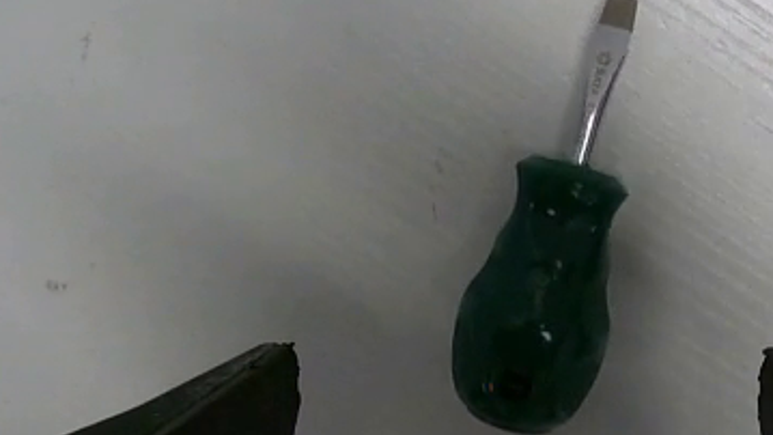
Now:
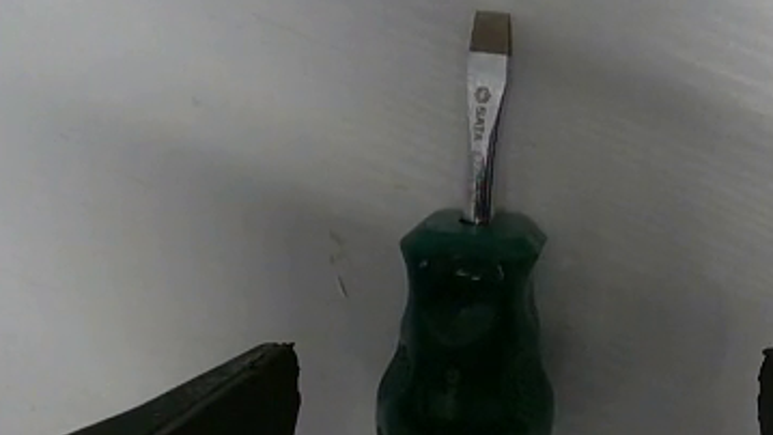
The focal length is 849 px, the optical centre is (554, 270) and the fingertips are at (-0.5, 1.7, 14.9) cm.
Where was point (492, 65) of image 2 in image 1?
[615, 37]
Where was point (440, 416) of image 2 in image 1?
[523, 315]
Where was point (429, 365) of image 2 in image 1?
[522, 270]
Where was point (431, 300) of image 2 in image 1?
[535, 213]
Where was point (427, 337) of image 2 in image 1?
[524, 246]
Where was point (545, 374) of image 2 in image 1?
[608, 308]
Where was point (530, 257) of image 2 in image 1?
[620, 197]
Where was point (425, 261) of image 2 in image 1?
[536, 179]
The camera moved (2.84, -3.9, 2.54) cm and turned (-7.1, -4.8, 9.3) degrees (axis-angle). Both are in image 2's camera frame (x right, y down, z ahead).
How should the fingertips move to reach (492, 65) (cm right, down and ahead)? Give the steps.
In image 1: (615, 37)
Lens distortion: small
Without the rotation = (615, 37) rotated by (7.1, 4.8, -9.3) degrees = (642, -96)
Disparity in y = -96 − 65 = -161 px
Pixels from centre = -96 − 270 = -366 px
Depth = (focal length × move down − pixels from centre × move ahead) ÷ disparity = (849 × (-3.9) − (-366) × 2.54) ÷ (-161) = (-3311.1 − (-929.64)) ÷ (-161) = -2381.46 ÷ (-161) = 14.8 cm
Right of the camera = (x − centre x) × depth ÷ focal length = (492 − 554) × 14.8 ÷ 849 = -1.1 cm
Down from the camera = (y − centre y) × depth ÷ focal length = (65 − 270) × 14.8 ÷ 849 = -3.6 cm
From the fingertips = (right, down, depth) − fingertips = (-1.1, -3.6, 14.8) − (-0.5, 1.7, 14.9) = (-0.6, -5.3, -0.1) cm
Between the fingers? no
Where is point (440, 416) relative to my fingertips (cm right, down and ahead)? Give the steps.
In image 1: (523, 315)
Lens distortion: small
Without the rotation = (523, 315) rotated by (7.1, 4.8, -9.3) degrees = (593, 209)
Disparity in y = 209 − 416 = -207 px
Pixels from centre = 209 − 270 = -61 px
Depth = (focal length × move down − pixels from centre × move ahead) ÷ disparity = (849 × (-3.9) − (-61) × 2.54) ÷ (-207) = (-3311.1 − (-154.94)) ÷ (-207) = -3156.16 ÷ (-207) = 15.2 cm
Right of the camera = (x − centre x) × depth ÷ focal length = (440 − 554) × 15.2 ÷ 849 = -2.0 cm
Down from the camera = (y − centre y) × depth ÷ focal length = (416 − 270) × 15.2 ÷ 849 = 2.6 cm
From the fingertips = (right, down, depth) − fingertips = (-2.0, 2.6, 15.2) − (-0.5, 1.7, 14.9) = (-1.5, 0.9, 0.3) cm
Between the fingers? yes
